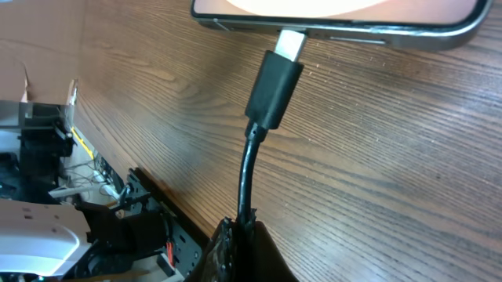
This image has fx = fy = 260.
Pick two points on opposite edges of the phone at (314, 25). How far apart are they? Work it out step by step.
True size ≈ 7.2 cm
Endpoints: (203, 25), (479, 25)
Apparent size = 479 - 203 = 276 px
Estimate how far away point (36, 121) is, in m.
3.300
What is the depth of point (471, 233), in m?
0.199
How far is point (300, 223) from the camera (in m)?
0.291
